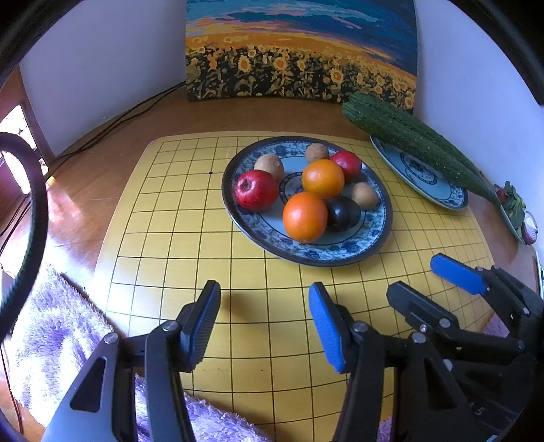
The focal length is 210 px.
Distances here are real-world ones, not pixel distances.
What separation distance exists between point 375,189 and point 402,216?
42 mm

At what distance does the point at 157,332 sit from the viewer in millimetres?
67

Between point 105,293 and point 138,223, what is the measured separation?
6.5 centimetres

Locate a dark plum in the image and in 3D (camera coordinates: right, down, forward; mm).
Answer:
[343,212], at (56, -14, 138)

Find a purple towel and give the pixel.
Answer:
[61, 340]

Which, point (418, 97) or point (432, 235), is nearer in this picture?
point (432, 235)

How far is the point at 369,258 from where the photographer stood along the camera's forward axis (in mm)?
148

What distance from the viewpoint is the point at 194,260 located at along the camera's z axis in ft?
0.46

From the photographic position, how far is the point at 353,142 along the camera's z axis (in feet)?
0.79

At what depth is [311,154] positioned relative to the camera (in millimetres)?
183

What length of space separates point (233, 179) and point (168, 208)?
61 millimetres

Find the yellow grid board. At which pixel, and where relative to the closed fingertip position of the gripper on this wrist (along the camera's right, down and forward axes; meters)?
(169, 238), offset (-0.072, -0.030, 0.019)

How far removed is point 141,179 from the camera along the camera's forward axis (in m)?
0.18

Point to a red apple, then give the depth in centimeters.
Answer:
(255, 190), 14.0 centimeters

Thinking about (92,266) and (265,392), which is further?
(92,266)

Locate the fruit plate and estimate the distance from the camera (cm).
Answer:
[374, 234], 14.9 cm

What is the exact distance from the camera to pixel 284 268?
142 mm

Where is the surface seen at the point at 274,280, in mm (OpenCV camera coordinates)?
(7, 32, 136)

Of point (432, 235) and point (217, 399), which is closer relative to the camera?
point (217, 399)

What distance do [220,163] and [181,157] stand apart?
0.155 ft

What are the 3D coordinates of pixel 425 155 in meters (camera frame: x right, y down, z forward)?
(0.204, -0.096, 0.190)

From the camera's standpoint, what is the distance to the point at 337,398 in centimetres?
9.3
